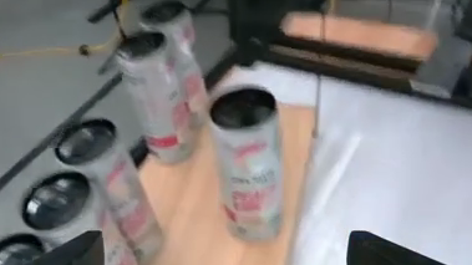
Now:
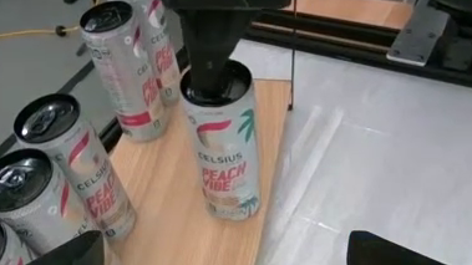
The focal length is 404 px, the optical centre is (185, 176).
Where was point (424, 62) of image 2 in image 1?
[449, 91]
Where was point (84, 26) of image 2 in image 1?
[119, 53]
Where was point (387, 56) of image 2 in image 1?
[411, 83]
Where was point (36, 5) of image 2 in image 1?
[61, 24]
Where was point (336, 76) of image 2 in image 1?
[360, 102]
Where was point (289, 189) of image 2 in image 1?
[313, 214]
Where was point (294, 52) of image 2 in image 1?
[319, 78]
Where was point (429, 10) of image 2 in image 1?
[454, 40]
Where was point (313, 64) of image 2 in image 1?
[337, 89]
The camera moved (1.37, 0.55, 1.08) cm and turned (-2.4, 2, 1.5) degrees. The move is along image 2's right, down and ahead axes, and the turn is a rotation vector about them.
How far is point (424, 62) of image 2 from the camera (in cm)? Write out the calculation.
Match in image 1: (449, 91)
Lens distortion: small
Corrected for the turn = (449, 91) rotated by (2.4, -2, -1.5) degrees = (429, 69)
Parallax in y = 69 - 62 = 7 px, too small to triangulate
Estimated depth ≈ 53.3 cm
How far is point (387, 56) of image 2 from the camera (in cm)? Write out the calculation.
Match in image 1: (411, 83)
Lens distortion: small
Corrected for the turn = (411, 83) rotated by (2.4, -2, -1.5) degrees = (392, 61)
Parallax in x = 392 - 387 = 5 px, too small to triangulate
Estimated depth ≈ 55.3 cm
